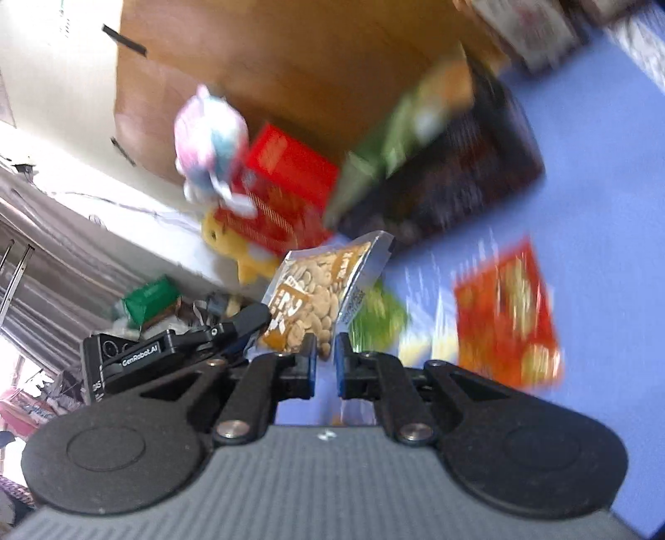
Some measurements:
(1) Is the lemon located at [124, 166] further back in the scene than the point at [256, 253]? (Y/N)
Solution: The camera can't see the lemon from here.
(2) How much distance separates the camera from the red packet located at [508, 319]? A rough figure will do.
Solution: 19cm
